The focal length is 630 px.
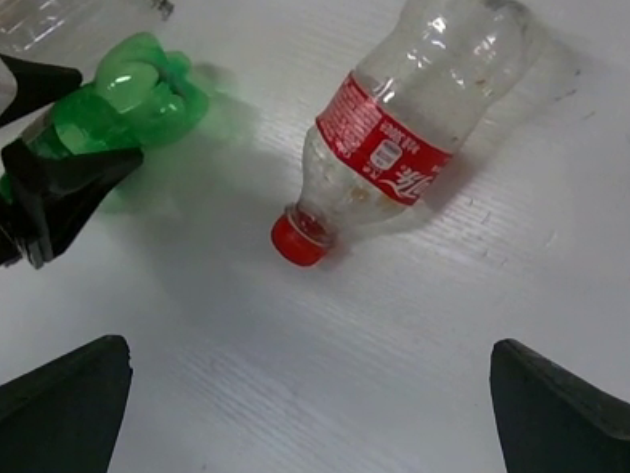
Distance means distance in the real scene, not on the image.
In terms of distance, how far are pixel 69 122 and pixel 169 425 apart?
0.19 meters

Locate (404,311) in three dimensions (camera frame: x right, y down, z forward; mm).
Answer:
(46, 39, 319)

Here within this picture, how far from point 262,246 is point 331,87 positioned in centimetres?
9.6

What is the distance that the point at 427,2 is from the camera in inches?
10.60

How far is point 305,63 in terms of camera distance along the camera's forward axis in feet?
1.17

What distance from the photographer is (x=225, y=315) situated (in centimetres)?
36.8

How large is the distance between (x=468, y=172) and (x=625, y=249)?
0.08m

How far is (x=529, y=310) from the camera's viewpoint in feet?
0.95

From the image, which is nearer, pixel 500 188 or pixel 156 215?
pixel 500 188

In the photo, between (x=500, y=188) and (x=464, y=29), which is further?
(x=500, y=188)

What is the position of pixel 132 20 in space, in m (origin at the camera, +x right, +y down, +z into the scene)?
(-0.119, -0.140, 0.419)

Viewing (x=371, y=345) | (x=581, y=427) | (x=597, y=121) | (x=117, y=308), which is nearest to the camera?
(x=581, y=427)

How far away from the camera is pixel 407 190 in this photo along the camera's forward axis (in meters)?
0.29

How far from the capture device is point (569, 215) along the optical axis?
287 mm

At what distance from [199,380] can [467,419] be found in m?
0.16

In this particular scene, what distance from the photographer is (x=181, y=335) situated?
0.38m

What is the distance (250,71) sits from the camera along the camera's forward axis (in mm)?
374

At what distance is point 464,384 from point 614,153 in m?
0.13

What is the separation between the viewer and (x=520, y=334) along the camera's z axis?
29.2 centimetres

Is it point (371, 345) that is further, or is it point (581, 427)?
point (371, 345)

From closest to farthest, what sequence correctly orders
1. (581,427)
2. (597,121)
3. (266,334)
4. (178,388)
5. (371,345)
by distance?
(581,427), (597,121), (371,345), (266,334), (178,388)

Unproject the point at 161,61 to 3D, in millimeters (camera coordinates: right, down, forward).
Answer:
(-84, -96, 353)

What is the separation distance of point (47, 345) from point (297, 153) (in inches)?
8.93
